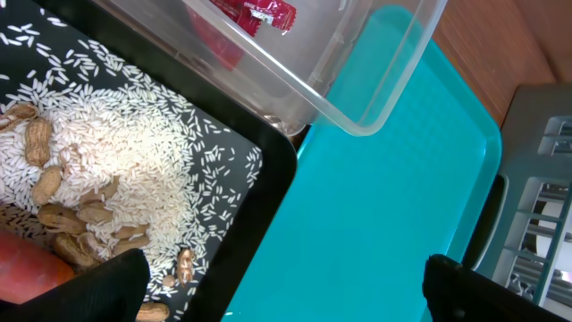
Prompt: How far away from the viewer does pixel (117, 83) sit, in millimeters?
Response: Approximately 196 millimeters

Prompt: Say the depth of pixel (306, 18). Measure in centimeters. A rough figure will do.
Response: Approximately 26 centimeters

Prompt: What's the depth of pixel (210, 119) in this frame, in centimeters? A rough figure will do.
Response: Approximately 23 centimeters

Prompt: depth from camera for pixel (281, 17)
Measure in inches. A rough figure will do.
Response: Approximately 7 inches

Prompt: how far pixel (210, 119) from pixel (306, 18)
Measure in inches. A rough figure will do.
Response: Approximately 5 inches

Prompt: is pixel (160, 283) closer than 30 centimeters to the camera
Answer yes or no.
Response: Yes

